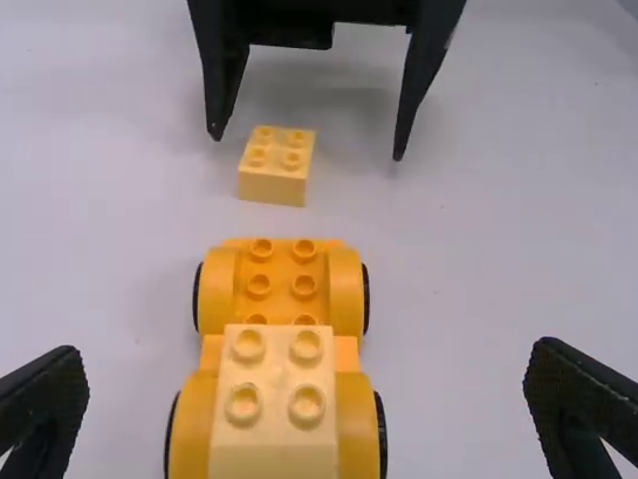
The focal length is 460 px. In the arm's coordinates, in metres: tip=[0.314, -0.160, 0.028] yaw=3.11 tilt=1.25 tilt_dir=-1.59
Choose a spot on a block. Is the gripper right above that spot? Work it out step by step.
Block: pixel (274, 165)
Going straight down, the gripper lands at: (310, 416)
Error right in the image ≈ -0.015 m
Error up in the image ≈ 0.121 m
Image right, in the arm's axes = (cos(yaw), sin(yaw)) = (cos(3.11), sin(3.11)) = (-1.000, 0.032)
Image up, in the arm's axes = (-sin(yaw), cos(yaw)) = (-0.032, -1.000)
Move = error right · image right + error up · image up = -0.015 · (-1.000, 0.032) + 0.121 · (-0.032, -1.000) = (0.011, -0.121) m
New position = tip + move = (0.314, -0.160) + (0.011, -0.121) = (0.325, -0.281) m
Distance to move = √(0.011² + (-0.121)²) = 0.121 m
Lined up (within 0.02 m)? 0.121 ≥ 0.02, so no
